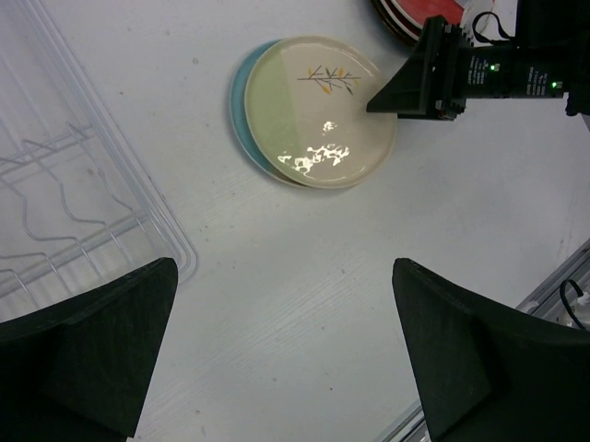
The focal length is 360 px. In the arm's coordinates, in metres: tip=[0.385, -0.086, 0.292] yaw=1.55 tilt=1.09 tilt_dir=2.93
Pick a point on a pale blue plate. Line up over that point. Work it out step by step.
Pale blue plate: at (241, 101)
Where the gripper would land: (211, 280)
Error right in the image ≈ 0.028 m
Error up in the image ≈ 0.223 m
Image right, in the arm's axes = (cos(yaw), sin(yaw)) = (cos(1.55), sin(1.55)) = (0.021, 1.000)
Image up, in the arm's axes = (-sin(yaw), cos(yaw)) = (-1.000, 0.021)
Move = error right * image right + error up * image up = 0.028 * (0.021, 1.000) + 0.223 * (-1.000, 0.021) = (-0.222, 0.033) m
Goal = tip + move = (0.385, -0.086) + (-0.222, 0.033) = (0.163, -0.053) m
Length of the move = sqrt((-0.222)^2 + 0.033^2) = 0.224 m
Lined up to begin with (within 0.02 m)? 0.224 >= 0.02, so no
